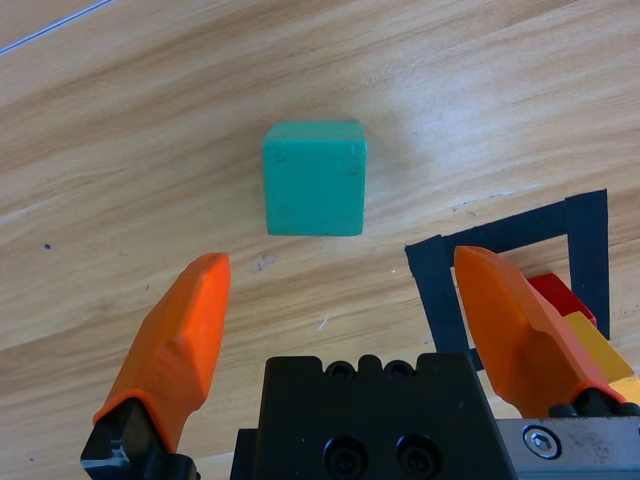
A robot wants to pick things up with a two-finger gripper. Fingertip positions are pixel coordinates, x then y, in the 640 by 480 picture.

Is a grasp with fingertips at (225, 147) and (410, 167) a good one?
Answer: Yes

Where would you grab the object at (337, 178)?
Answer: [[251, 168], [385, 169]]

